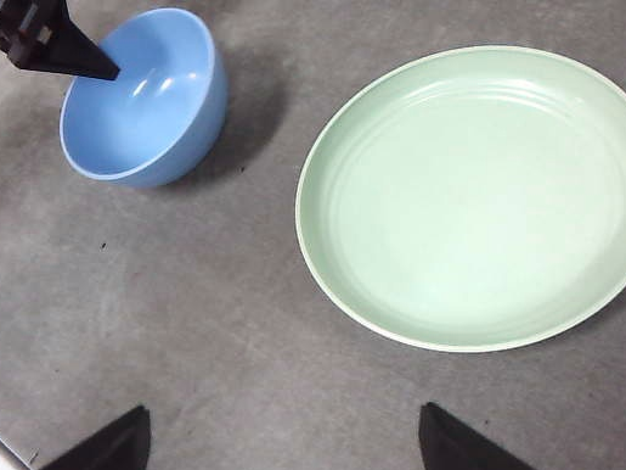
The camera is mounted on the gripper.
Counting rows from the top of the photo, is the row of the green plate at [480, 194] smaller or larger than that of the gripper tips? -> The row number is smaller for the green plate at [480, 194].
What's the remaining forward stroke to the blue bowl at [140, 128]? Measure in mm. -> Around 359 mm to go.
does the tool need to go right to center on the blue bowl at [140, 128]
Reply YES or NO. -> NO
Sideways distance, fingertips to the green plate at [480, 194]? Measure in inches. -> 4.8 in right, roughly.
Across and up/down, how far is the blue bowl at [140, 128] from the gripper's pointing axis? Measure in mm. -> It's 116 mm left and 33 mm up in the gripper's frame.
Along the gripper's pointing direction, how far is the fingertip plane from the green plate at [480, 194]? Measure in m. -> Close to 0.232 m.
